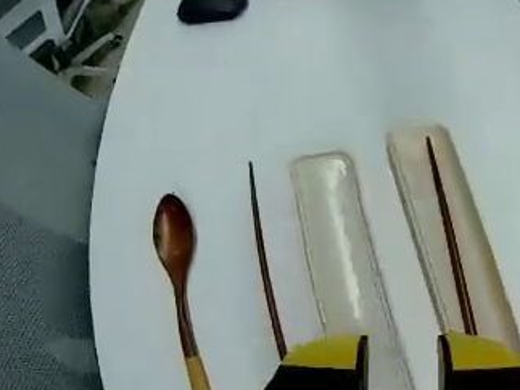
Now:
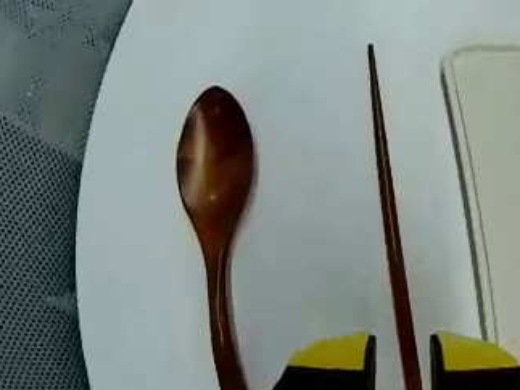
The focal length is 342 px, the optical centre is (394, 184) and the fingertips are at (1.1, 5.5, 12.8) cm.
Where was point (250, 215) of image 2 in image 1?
[194, 264]
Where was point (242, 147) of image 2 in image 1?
[187, 226]
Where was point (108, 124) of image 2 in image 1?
[101, 215]
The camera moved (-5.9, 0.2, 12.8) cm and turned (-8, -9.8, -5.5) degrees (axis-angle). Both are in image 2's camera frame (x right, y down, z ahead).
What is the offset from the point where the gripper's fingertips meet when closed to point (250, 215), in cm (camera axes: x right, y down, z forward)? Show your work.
Same point in image 1: (194, 264)
Lens distortion: too large to triangulate
Estimated depth ≈ 13.8 cm
Right of the camera ≈ -6.3 cm
Down from the camera ≈ 1.3 cm
Offset = (right, down, depth) - fingertips = (-6.3, 1.3, 13.8) - (1.1, 5.5, 12.8) = (-7.4, -4.2, 1.0) cm
Between the fingers? no
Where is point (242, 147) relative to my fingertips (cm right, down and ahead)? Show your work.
Same point in image 1: (187, 226)
Lens distortion: too large to triangulate
Estimated depth ≈ 13.4 cm
Right of the camera ≈ -6.5 cm
Down from the camera ≈ -1.6 cm
Offset = (right, down, depth) - fingertips = (-6.5, -1.6, 13.4) - (1.1, 5.5, 12.8) = (-7.6, -7.1, 0.6) cm
Between the fingers? no
